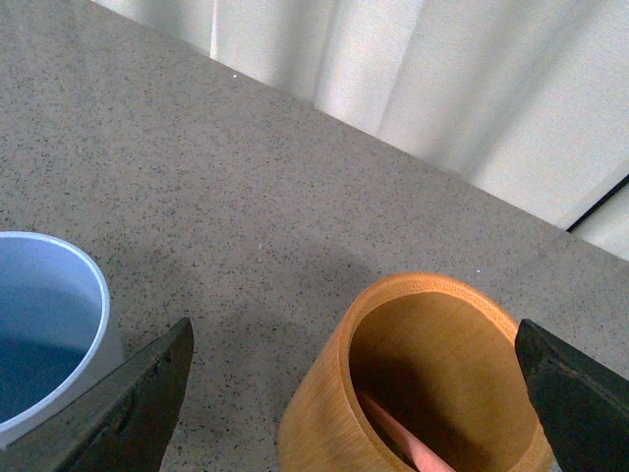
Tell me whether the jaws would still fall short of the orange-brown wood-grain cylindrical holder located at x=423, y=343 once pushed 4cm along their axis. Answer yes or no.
yes
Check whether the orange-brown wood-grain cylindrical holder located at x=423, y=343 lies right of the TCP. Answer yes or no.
yes
